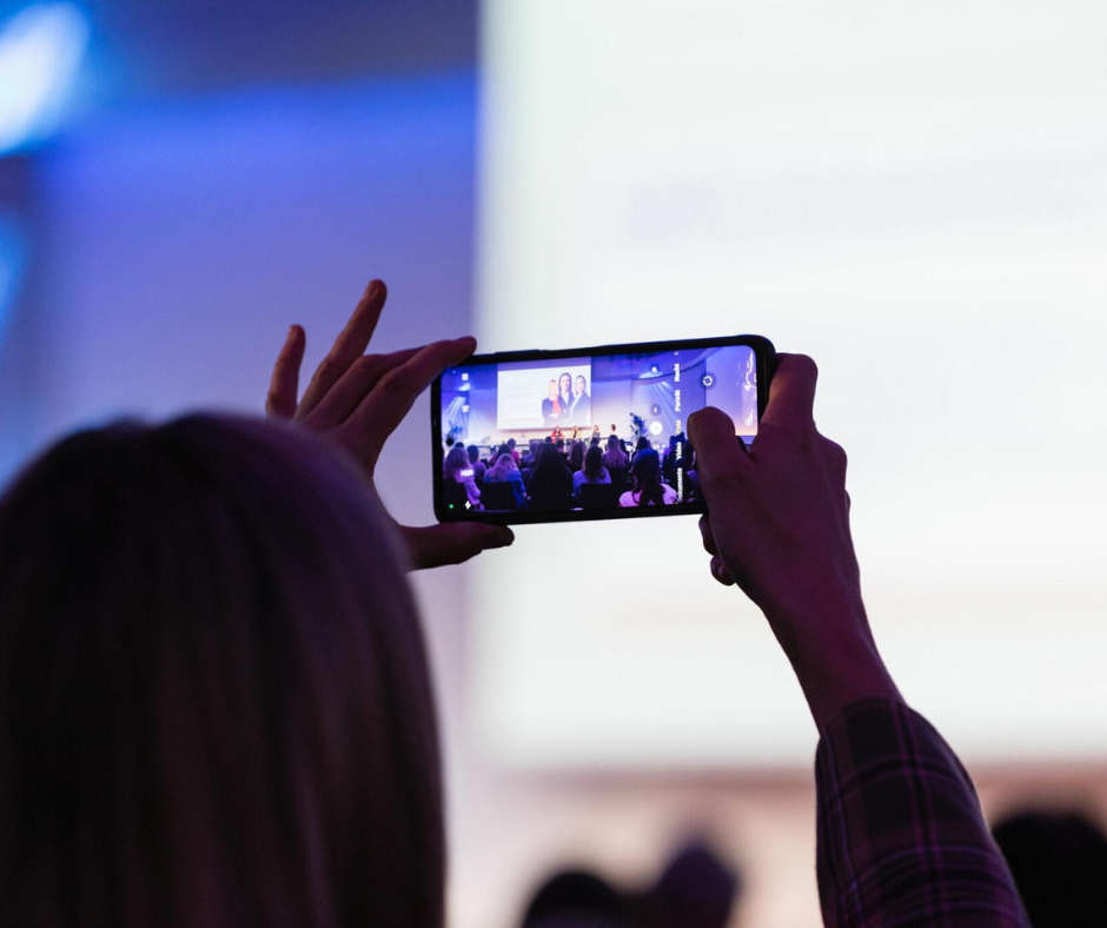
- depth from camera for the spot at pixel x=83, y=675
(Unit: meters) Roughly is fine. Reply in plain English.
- Relative to the camera, the spot at pixel x=83, y=675 sits at a depth of 0.39 meters.
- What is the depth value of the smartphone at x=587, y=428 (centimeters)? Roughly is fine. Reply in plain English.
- The camera is separated from the smartphone at x=587, y=428 by 69 centimeters.
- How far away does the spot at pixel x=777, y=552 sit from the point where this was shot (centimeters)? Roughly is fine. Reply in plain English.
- Measured from the camera, the spot at pixel x=777, y=552 is 48 centimeters away.
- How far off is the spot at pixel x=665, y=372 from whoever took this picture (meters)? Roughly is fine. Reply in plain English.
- Seen from the camera, the spot at pixel x=665, y=372 lies at a depth of 0.68 meters.
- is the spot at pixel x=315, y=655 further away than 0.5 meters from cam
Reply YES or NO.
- NO
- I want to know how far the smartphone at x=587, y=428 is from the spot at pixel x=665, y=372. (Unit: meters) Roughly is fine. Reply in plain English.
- The vector from the smartphone at x=587, y=428 to the spot at pixel x=665, y=372 has a length of 0.04 meters.
